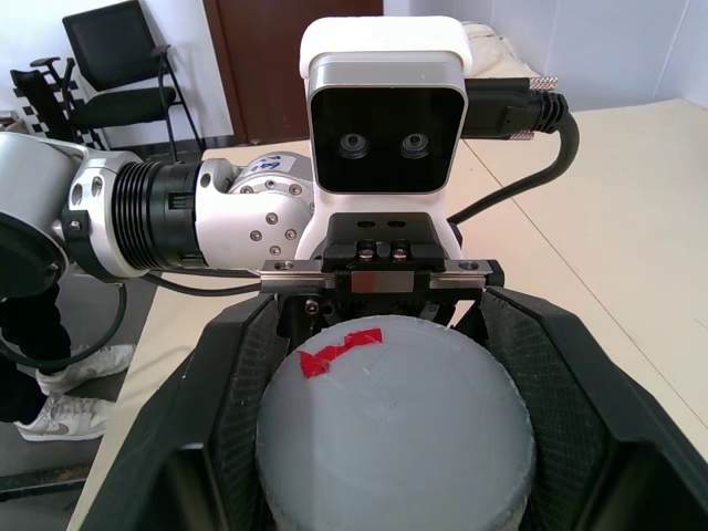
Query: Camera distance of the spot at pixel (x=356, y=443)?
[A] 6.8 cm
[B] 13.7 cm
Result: A
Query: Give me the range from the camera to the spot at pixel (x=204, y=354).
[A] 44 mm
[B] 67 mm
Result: B
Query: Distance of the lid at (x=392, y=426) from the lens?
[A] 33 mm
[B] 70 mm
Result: B
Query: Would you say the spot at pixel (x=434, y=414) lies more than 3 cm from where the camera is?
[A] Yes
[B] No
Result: A
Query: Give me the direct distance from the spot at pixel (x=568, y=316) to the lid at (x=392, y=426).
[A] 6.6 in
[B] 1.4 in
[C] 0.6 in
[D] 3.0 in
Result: B
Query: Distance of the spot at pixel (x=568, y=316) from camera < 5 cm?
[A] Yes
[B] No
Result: B
